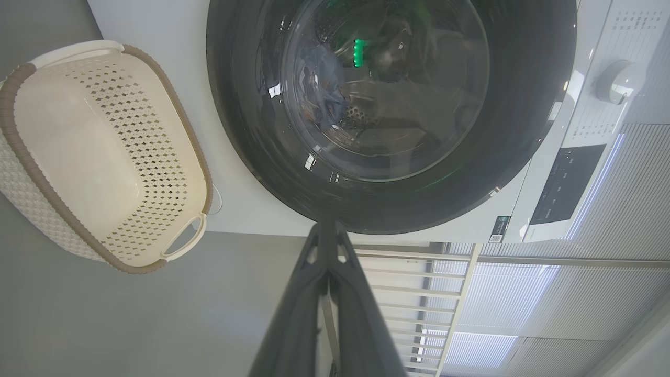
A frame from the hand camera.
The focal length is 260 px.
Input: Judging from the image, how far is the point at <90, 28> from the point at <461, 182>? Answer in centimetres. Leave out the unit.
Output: 62.9
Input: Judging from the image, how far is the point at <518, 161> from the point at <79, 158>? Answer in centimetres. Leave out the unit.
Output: 64.3
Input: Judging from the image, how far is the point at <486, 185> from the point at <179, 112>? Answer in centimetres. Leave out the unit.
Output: 48.7
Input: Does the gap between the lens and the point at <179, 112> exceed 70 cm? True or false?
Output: False
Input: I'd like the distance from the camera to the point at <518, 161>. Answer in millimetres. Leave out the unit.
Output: 337
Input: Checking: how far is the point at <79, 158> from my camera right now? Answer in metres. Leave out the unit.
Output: 0.377
